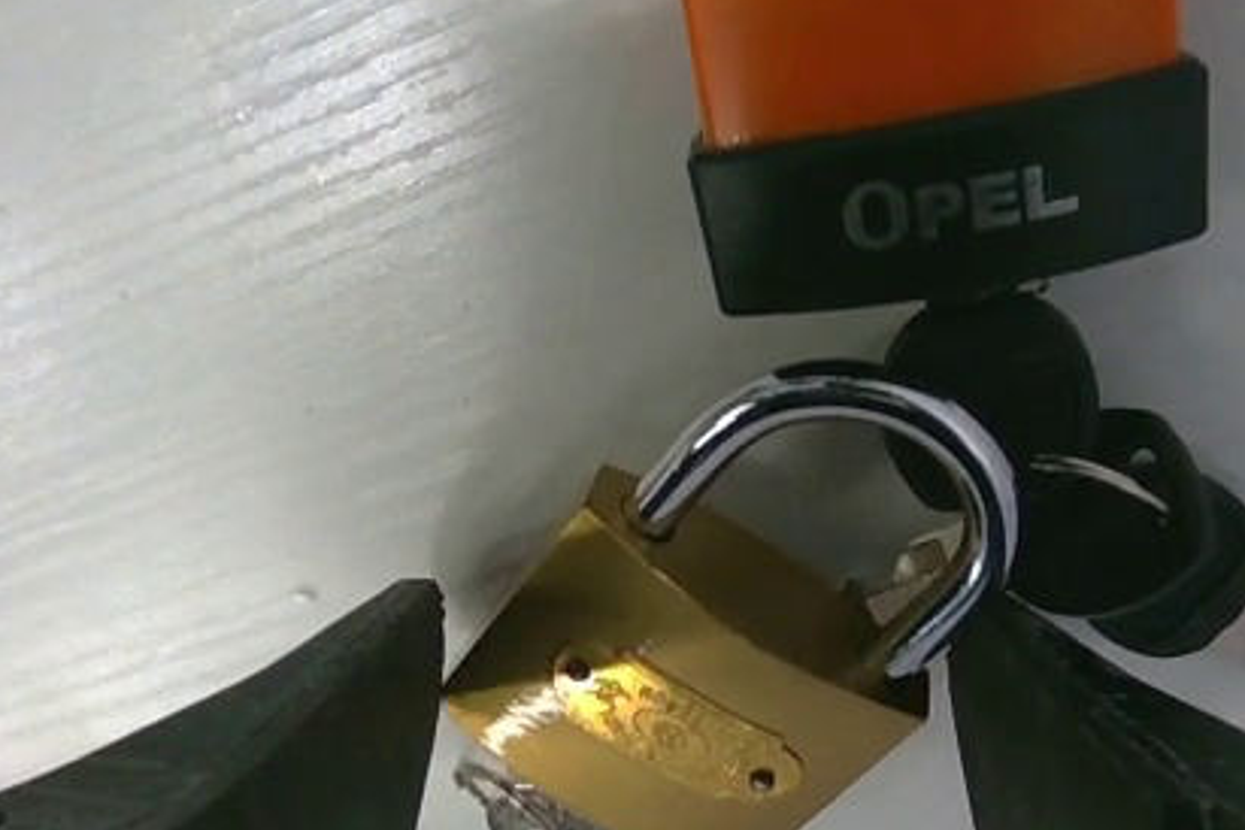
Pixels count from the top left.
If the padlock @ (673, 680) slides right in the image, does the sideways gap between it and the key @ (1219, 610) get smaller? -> yes
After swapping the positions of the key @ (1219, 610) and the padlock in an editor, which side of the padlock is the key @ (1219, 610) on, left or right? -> left
